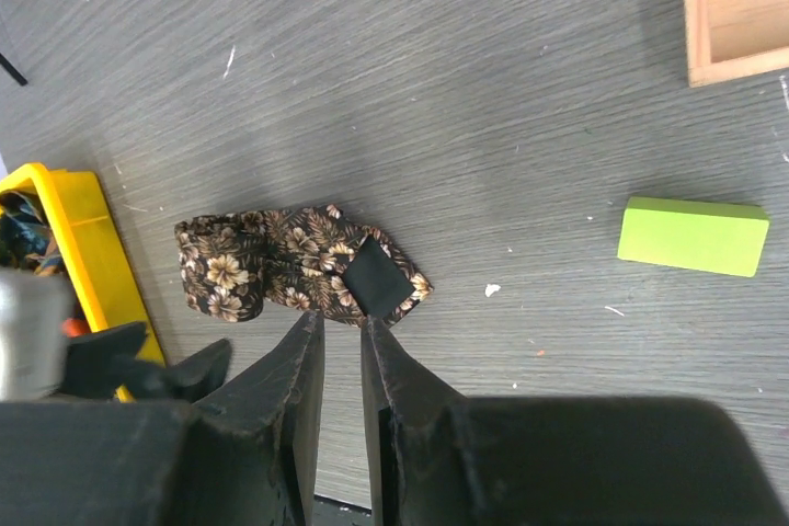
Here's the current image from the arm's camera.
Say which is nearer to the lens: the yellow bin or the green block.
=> The green block.
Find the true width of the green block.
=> Around 0.028 m across.
